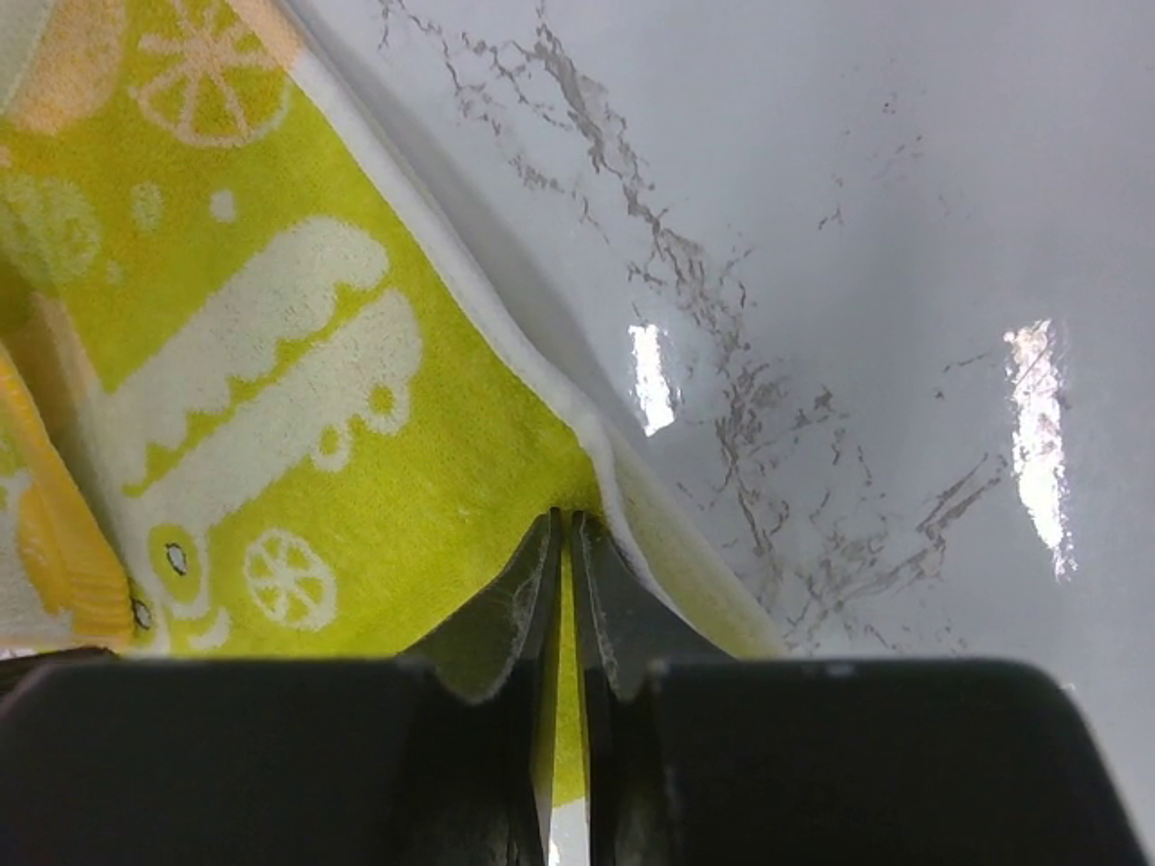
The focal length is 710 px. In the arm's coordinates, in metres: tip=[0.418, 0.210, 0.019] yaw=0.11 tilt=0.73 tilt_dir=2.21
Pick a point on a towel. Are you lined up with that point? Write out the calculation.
Towel: pixel (302, 419)
Spot straight below the gripper: (571, 527)
Gap right in the image ≈ -0.069 m
Gap up in the image ≈ 0.019 m
Image right, in the arm's axes = (cos(yaw), sin(yaw)) = (cos(0.11), sin(0.11)) = (0.994, 0.110)
Image up, in the arm's axes = (-sin(yaw), cos(yaw)) = (-0.110, 0.994)
Move = gap right × image right + gap up × image up = -0.069 × (0.994, 0.110) + 0.019 × (-0.110, 0.994) = (-0.071, 0.011) m
Goal = tip + move = (0.418, 0.210) + (-0.071, 0.011) = (0.347, 0.221) m
Distance to move = √((-0.071)² + 0.011²) = 0.072 m
Lined up (within 0.02 m)? 0.072 ≥ 0.02, so no
